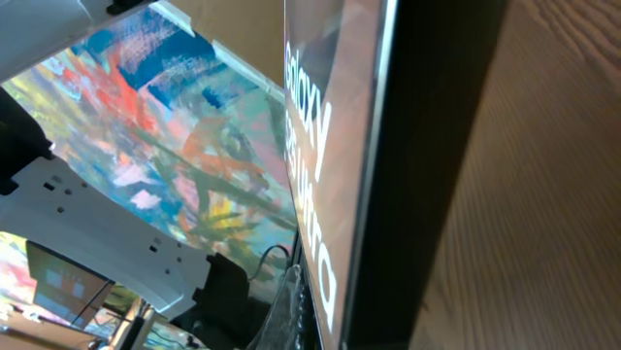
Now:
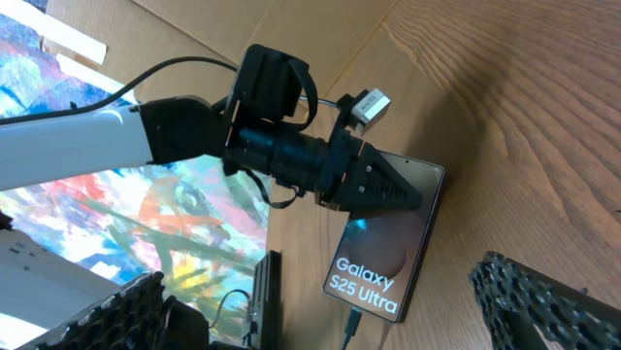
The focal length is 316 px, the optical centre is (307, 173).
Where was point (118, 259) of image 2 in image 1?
[160, 190]
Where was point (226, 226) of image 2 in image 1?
[266, 175]
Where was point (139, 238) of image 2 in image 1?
[180, 174]
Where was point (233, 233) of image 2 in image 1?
[272, 184]
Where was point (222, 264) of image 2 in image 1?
[257, 212]
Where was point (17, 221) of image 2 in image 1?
[73, 140]
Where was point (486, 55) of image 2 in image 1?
out of view
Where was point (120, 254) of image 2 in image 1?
[162, 186]
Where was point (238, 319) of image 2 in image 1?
[264, 265]
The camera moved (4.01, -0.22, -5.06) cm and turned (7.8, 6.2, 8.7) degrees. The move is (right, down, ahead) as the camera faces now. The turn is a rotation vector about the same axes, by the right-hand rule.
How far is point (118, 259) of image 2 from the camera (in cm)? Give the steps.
In image 1: (160, 190)
Lens distortion: small
Without the rotation = (160, 190) rotated by (-7.8, -6.2, -8.7) degrees = (120, 263)
Parallax in y = 263 - 259 = 4 px, too small to triangulate
Estimated depth ≈ 118.5 cm
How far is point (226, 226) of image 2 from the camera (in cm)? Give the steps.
In image 1: (266, 175)
Lens distortion: small
Without the rotation = (266, 175) rotated by (-7.8, -6.2, -8.7) degrees = (234, 228)
Parallax in x = 234 - 226 = 8 px, too small to triangulate
Estimated depth ≈ 107.3 cm
